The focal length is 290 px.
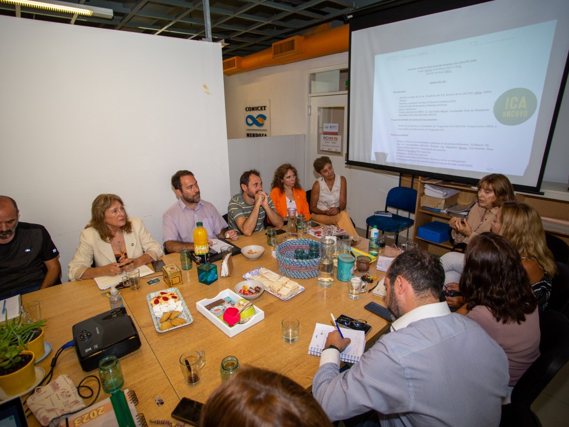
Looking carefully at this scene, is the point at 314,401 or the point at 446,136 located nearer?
the point at 314,401

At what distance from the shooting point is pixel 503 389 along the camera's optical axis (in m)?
1.18

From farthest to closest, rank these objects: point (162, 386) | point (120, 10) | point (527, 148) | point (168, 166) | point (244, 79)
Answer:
point (244, 79) → point (120, 10) → point (168, 166) → point (527, 148) → point (162, 386)

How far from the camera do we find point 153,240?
2.70 meters

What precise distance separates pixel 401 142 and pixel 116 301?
3.59 m

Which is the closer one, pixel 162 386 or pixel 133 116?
pixel 162 386

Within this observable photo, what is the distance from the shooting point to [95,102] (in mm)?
3054

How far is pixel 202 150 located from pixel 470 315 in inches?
133

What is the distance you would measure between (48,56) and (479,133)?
4421 millimetres

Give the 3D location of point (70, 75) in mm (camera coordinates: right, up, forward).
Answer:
(-2131, 1373, 2884)

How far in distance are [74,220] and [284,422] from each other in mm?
3401

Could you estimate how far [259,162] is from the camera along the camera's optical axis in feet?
18.0

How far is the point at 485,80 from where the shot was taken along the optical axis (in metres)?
3.05

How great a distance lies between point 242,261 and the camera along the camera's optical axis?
7.78 ft

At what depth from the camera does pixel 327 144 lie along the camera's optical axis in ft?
19.3

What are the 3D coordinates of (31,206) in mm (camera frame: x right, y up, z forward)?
(-2507, 68, 2865)

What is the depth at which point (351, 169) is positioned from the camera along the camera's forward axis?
18.3 ft

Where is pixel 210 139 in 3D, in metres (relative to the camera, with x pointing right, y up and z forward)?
(-0.99, 0.99, 3.90)

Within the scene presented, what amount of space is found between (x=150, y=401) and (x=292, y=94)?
6186 mm

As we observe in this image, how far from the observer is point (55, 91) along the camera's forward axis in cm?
284

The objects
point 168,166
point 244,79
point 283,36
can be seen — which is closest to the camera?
point 168,166

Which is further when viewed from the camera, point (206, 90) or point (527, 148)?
point (206, 90)

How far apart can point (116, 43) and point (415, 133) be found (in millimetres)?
3557
